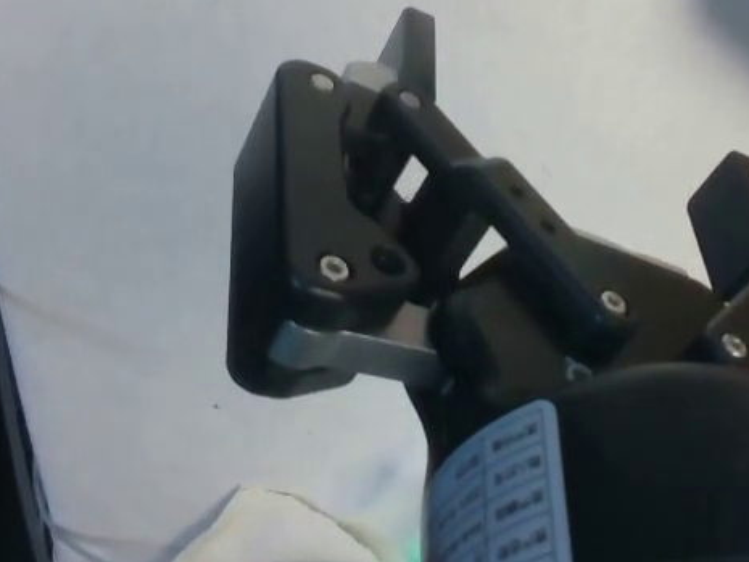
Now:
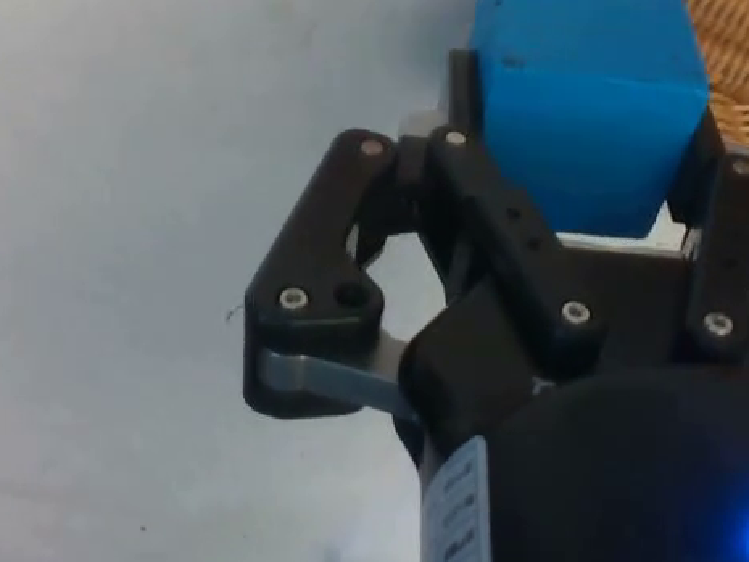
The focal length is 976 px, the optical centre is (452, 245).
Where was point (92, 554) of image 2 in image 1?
[151, 425]
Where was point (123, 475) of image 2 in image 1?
[223, 345]
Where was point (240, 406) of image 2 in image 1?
hidden
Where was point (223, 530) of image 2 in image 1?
[290, 422]
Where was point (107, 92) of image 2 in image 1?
out of view
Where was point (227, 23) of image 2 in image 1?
out of view
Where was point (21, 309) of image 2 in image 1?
[213, 151]
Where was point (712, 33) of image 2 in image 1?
out of view
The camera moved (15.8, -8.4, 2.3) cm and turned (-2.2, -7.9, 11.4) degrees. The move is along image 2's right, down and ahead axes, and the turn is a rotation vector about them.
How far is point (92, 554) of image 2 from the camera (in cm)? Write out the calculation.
Match in image 1: (151, 425)
Lens distortion: small
With the camera's turn undone = (151, 425) rotated by (2.2, 7.9, -11.4) degrees = (330, 423)
Parallax in x = 330 - 92 = 238 px
Pixels from centre = 330 - 452 = -122 px
Depth = (focal length * move right - pixels from centre * move ahead) / parallax = (976 * 15.8 - (-122) * 2.3) / 238 = (15420.8 - (-280.6)) / 238 = 15701.4 / 238 = 66.0 cm
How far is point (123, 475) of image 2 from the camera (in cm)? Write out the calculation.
Match in image 1: (223, 345)
Lens distortion: small
With the camera's turn undone = (223, 345) rotated by (2.2, 7.9, -11.4) degrees = (381, 335)
Parallax in x = 381 - 123 = 258 px
Pixels from centre = 381 - 452 = -71 px
Depth = (focal length * move right - pixels from centre * move ahead) / parallax = (976 * 15.8 - (-71) * 2.3) / 258 = (15420.8 - (-163.3)) / 258 = 15584.1 / 258 = 60.4 cm
